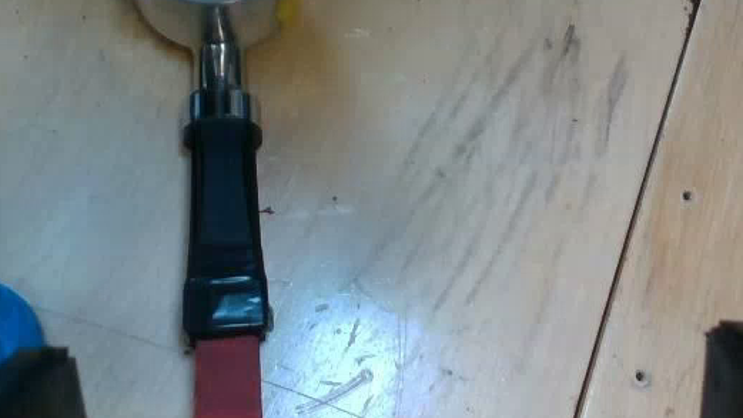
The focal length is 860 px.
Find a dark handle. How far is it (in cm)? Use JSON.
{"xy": [226, 290], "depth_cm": 26.3}
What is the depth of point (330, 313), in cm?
29.2
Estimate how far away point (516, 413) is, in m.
0.29
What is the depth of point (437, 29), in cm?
32.8
